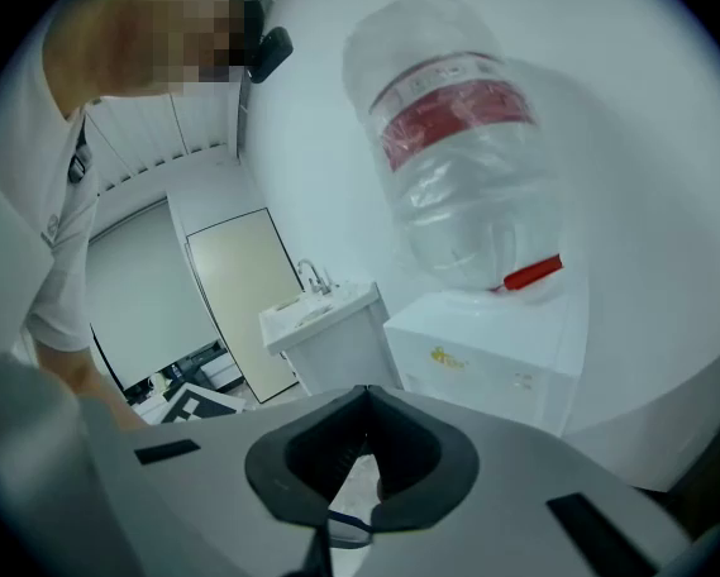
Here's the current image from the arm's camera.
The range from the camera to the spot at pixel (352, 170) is 629 mm.
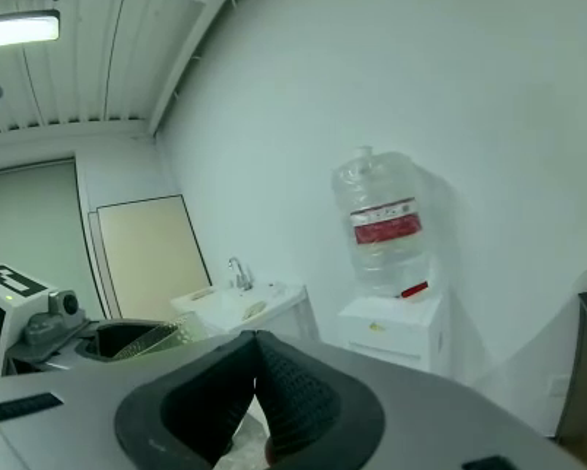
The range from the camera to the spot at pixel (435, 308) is 567 mm.
